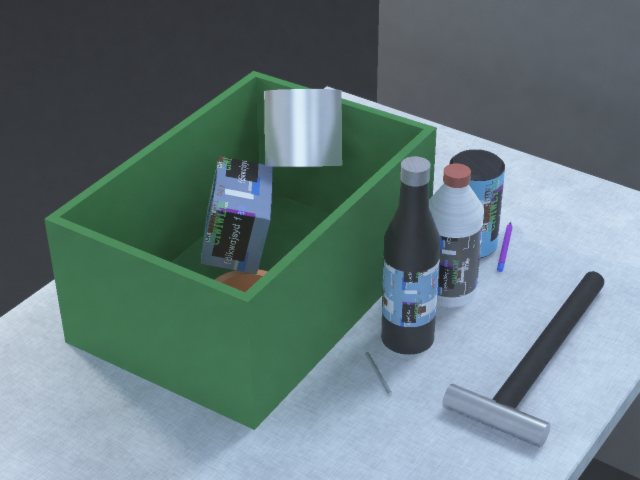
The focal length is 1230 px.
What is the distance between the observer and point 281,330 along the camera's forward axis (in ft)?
4.111

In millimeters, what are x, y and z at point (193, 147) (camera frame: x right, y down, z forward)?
(-150, -110, 1464)

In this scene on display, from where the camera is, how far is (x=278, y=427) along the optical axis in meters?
1.276

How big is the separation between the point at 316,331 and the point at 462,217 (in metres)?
0.207

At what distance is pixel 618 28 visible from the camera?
170.7cm

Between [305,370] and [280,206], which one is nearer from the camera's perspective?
[305,370]

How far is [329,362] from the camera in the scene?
135.7 cm

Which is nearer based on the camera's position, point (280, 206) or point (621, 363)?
point (621, 363)

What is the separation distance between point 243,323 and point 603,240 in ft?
1.820

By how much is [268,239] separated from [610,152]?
1.901 feet

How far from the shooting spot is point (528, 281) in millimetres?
1471

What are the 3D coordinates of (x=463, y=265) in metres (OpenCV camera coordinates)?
(0.163, 0.029, 1.398)

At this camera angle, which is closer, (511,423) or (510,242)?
(511,423)

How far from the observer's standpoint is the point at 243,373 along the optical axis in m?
1.234

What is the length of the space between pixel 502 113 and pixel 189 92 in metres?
1.458

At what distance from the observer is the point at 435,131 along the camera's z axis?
56.34 inches

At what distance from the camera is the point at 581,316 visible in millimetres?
1402
